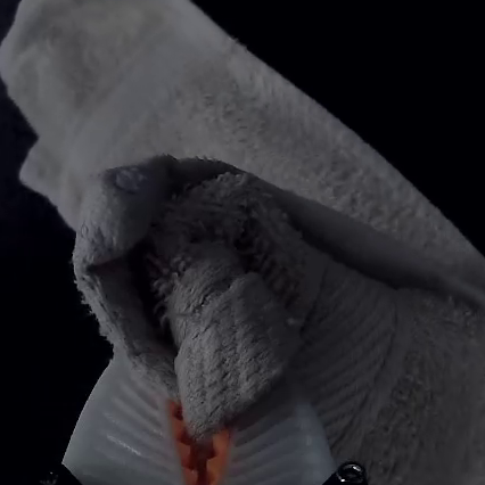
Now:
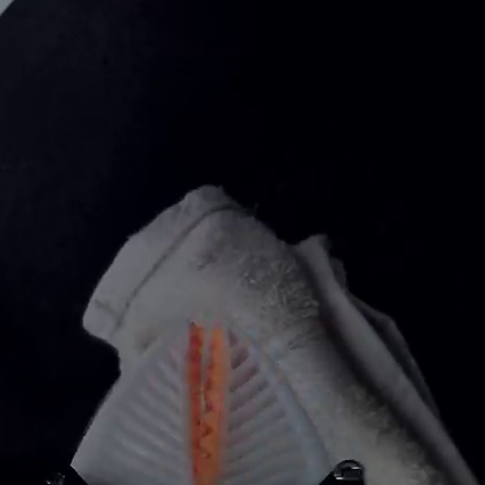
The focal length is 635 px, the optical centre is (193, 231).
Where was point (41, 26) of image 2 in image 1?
out of view
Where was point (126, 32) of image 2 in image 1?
out of view
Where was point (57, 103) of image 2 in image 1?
out of view
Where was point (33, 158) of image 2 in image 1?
out of view
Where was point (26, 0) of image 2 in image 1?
out of view
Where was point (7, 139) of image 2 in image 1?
out of view
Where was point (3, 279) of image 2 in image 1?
out of view
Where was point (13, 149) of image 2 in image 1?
out of view
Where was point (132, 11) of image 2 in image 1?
out of view
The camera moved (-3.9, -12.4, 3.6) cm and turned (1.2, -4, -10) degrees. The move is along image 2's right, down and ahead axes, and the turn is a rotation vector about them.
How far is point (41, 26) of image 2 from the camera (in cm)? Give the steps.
Match in image 1: out of view, so can't triangulate
Depth ≈ 39.0 cm
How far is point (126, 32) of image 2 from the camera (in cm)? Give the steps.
Match in image 1: out of view, so can't triangulate
Depth ≈ 34.2 cm
